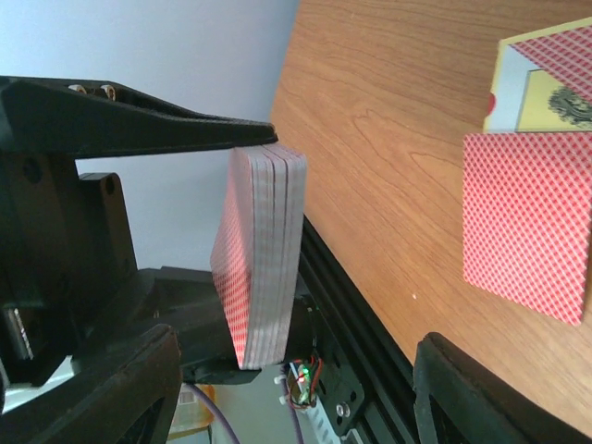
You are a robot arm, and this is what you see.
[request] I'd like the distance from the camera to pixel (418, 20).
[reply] about 0.260 metres
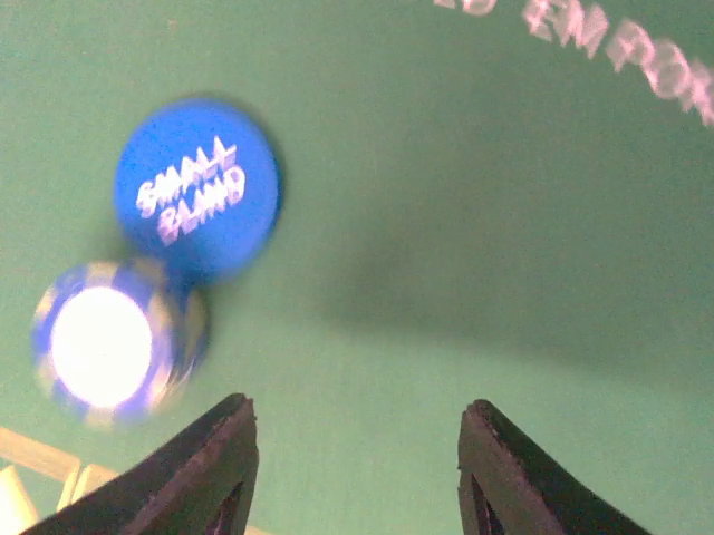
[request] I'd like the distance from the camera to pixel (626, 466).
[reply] about 0.118 metres
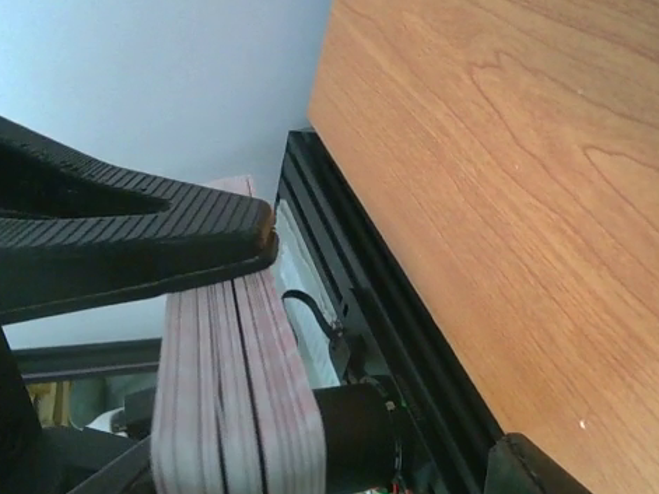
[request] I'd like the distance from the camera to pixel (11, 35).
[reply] about 0.413 metres
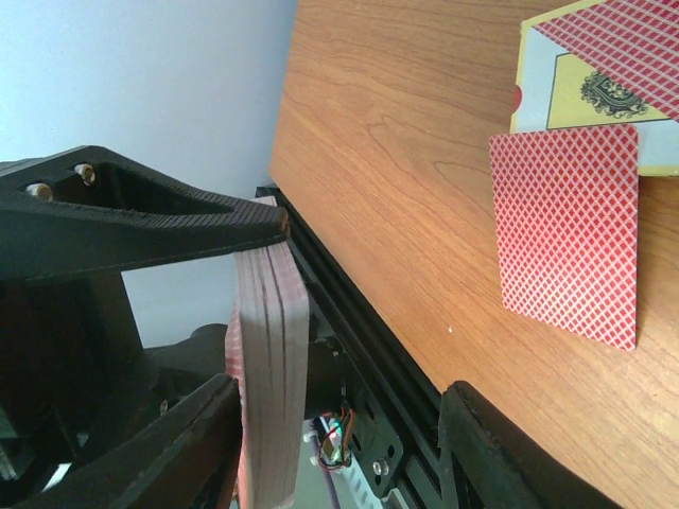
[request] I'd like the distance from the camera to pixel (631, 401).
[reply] about 0.162 metres
